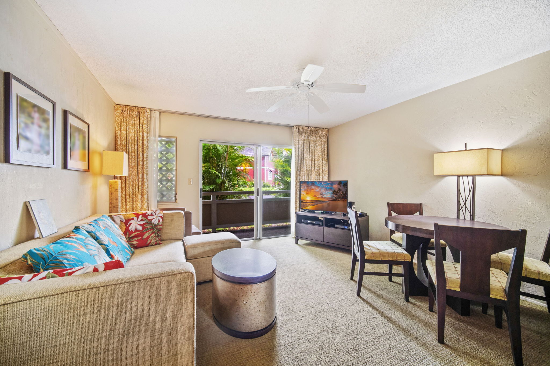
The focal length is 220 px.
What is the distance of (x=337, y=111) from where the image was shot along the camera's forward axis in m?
3.94

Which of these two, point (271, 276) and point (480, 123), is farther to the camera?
point (480, 123)

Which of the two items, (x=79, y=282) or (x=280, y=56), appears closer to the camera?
(x=79, y=282)

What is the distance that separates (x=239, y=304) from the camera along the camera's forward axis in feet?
5.45

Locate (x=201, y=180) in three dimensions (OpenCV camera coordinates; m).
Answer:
(-1.37, -0.05, 4.18)

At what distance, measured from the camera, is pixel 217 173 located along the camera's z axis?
18.7 feet

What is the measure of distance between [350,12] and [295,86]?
85 centimetres

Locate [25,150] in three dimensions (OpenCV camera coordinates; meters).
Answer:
(-1.63, -0.21, 1.46)

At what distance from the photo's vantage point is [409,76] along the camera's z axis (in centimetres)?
262

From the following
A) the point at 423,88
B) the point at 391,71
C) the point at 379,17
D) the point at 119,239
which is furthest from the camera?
the point at 423,88

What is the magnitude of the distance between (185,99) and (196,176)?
1.40 metres

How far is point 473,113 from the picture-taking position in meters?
2.66

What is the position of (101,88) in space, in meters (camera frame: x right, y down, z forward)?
(-2.28, -1.25, 2.94)

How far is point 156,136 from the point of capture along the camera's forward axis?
387 cm

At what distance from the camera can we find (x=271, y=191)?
4891 millimetres

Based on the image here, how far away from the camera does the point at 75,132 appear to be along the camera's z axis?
2162 mm

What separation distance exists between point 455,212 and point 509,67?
1675mm

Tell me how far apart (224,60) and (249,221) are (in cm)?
374

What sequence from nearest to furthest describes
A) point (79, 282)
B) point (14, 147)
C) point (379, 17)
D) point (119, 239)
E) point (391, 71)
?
point (79, 282), point (14, 147), point (379, 17), point (119, 239), point (391, 71)

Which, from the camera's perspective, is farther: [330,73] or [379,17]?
[330,73]

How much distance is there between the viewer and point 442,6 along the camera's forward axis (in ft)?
5.19

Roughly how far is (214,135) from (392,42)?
3229 millimetres

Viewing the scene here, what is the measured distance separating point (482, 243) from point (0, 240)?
294 centimetres
